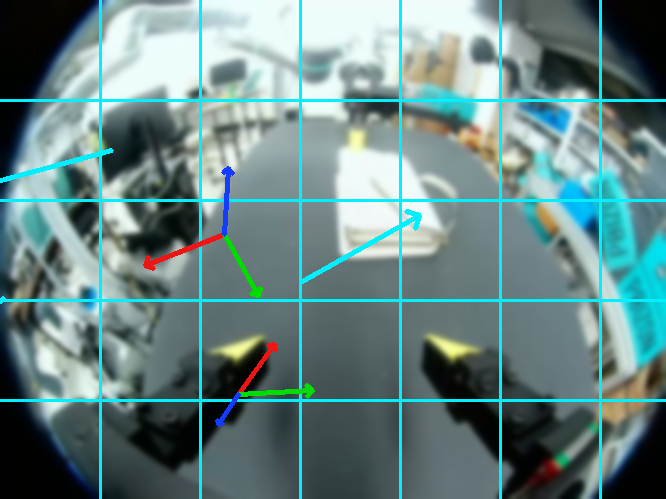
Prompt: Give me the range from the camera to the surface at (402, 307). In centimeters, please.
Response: 25 cm.

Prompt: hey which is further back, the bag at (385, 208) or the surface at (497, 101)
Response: The surface at (497, 101).

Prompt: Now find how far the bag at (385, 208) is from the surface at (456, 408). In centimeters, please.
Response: 24 cm.

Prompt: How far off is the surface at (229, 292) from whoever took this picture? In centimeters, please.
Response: 24 cm.

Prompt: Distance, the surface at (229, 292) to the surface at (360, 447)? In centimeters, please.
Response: 22 cm.

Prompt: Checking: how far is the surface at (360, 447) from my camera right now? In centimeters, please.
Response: 15 cm.

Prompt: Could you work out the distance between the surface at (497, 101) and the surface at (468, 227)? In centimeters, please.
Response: 345 cm.

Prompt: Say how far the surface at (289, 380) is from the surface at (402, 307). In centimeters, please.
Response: 15 cm.

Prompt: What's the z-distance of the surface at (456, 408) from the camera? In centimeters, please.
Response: 6 cm.

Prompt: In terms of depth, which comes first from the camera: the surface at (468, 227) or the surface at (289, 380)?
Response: The surface at (289, 380).

